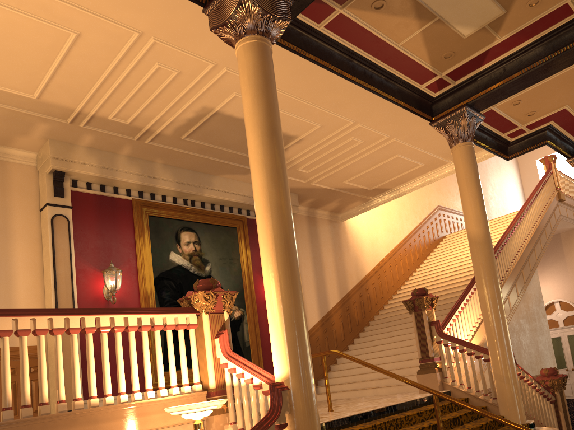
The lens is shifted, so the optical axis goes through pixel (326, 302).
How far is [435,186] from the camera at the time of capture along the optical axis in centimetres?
1770

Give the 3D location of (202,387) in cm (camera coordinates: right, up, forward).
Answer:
(-129, -91, 516)

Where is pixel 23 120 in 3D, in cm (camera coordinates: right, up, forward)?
(-438, 262, 701)

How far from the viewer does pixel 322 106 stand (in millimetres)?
7838

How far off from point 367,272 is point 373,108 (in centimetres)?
616

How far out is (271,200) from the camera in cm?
445

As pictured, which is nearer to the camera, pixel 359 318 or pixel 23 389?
pixel 23 389

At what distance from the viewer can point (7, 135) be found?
289 inches

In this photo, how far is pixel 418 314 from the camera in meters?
8.33

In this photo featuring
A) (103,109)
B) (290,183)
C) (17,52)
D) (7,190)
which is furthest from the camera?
(290,183)

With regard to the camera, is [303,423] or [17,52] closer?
[303,423]

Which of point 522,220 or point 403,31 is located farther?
point 522,220

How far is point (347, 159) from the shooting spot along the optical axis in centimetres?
989

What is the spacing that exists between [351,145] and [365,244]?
4862 millimetres

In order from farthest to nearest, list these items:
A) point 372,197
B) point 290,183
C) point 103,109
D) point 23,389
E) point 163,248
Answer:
point 372,197 > point 290,183 > point 163,248 > point 103,109 > point 23,389

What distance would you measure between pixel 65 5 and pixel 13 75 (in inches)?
59.4

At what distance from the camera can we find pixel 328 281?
12520 millimetres

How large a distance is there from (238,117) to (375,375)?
5754 mm

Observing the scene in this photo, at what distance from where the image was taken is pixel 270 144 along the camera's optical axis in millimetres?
4547

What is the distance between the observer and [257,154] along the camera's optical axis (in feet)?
14.9

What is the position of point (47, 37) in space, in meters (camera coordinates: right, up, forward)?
(-3.20, 3.01, 5.55)

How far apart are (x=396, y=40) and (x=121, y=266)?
5611 millimetres

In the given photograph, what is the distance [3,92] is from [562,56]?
295 inches
